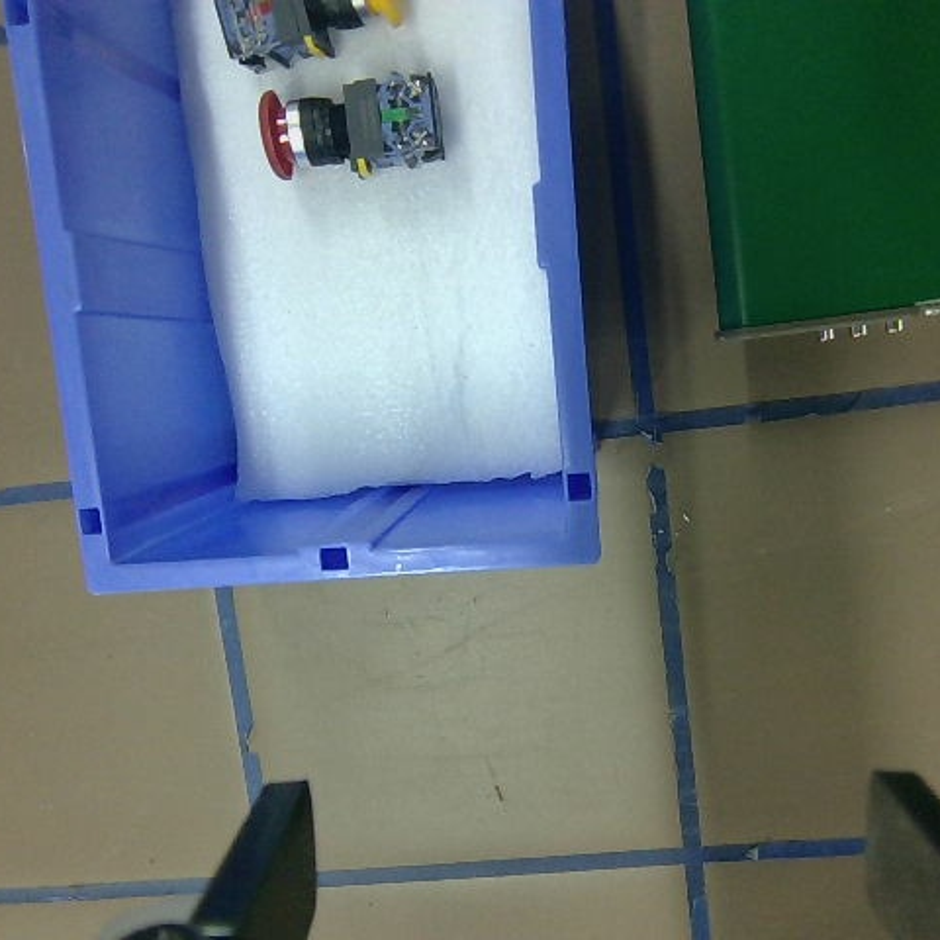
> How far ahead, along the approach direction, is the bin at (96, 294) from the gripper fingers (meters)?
0.210 meters more.
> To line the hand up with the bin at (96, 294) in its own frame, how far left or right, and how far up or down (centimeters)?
Go 17.8 centimeters to the left and 10.5 centimeters up.
